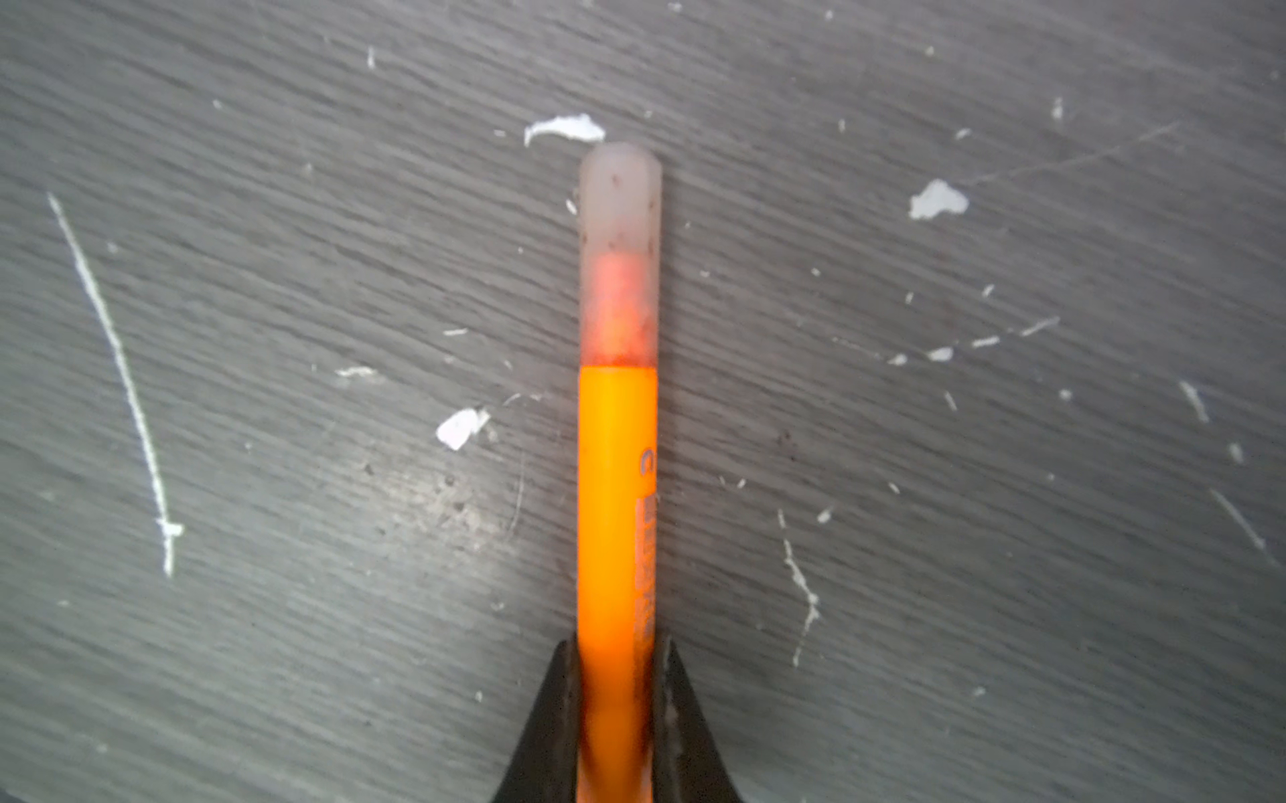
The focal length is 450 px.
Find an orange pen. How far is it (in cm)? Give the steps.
Location: (636, 179)
Edge pixels: (578, 472), (655, 473)
Apparent size = √((655 - 578)² + (473 - 472)²) = 77 px
Real size ≈ 1.4 cm
Depth = focal length × real size / apparent size = 450 × 1.4 / 77 = 8.2 cm
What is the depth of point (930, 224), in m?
0.09
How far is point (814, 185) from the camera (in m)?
0.09
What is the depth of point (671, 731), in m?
0.07
